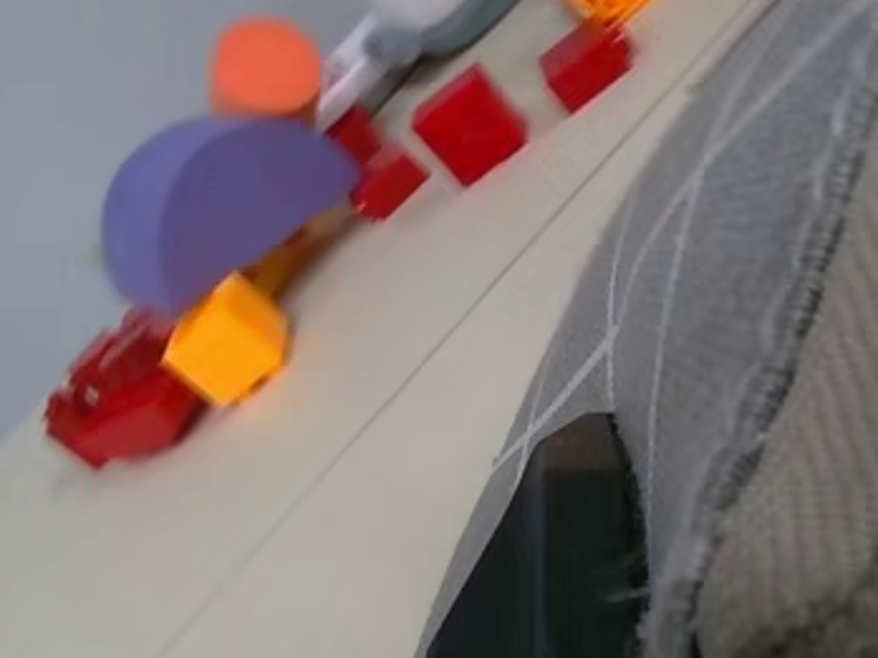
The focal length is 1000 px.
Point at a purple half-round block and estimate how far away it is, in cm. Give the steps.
Pixel: (215, 190)
Edges: (107, 265), (308, 129)
Apparent size = sqrt((308 - 107)^2 + (265 - 129)^2) = 243 px
Real size: about 9.3 cm
Depth = focal length * real size / apparent size = 1000 * 9.3 / 243 = 38.3 cm
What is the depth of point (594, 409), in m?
0.09
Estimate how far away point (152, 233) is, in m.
0.36
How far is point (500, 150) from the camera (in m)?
0.37
